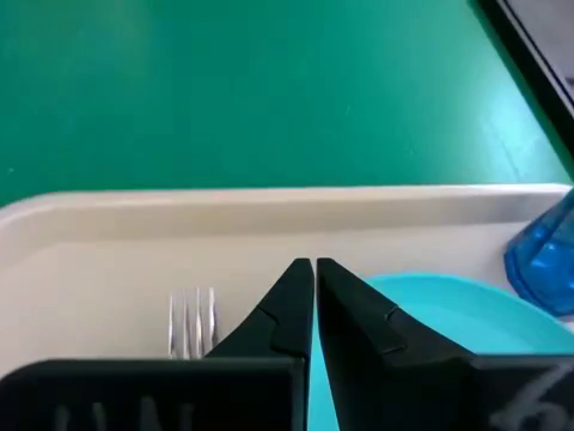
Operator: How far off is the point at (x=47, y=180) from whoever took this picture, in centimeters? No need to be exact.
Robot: 23 centimeters
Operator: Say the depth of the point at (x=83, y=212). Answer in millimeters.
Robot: 206 millimeters
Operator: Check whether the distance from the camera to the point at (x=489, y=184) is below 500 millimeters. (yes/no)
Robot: yes
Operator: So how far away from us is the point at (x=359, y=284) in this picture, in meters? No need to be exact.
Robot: 0.09 meters
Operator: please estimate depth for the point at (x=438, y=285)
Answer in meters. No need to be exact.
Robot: 0.21 meters
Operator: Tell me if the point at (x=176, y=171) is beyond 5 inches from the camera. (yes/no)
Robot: yes
